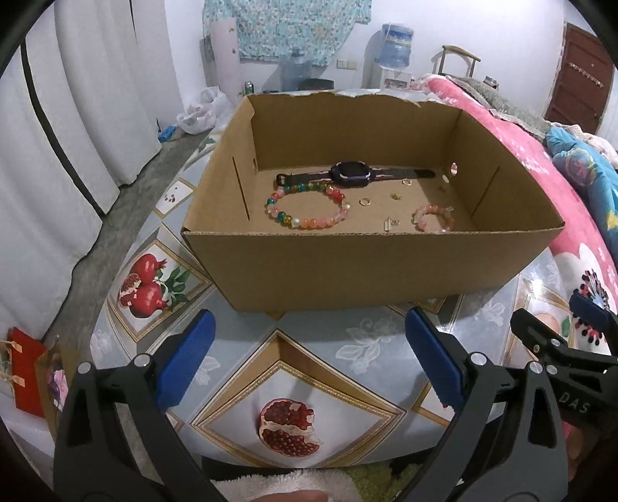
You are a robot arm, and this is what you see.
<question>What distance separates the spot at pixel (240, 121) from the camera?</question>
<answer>~212 mm</answer>
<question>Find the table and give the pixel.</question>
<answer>(371, 359)</answer>
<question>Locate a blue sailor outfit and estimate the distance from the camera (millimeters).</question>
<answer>not in the image</answer>
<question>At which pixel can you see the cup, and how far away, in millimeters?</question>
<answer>no cup visible</answer>
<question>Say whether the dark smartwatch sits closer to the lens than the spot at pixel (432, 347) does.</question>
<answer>no</answer>
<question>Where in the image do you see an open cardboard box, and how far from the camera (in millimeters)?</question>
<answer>(348, 267), 138 mm</answer>
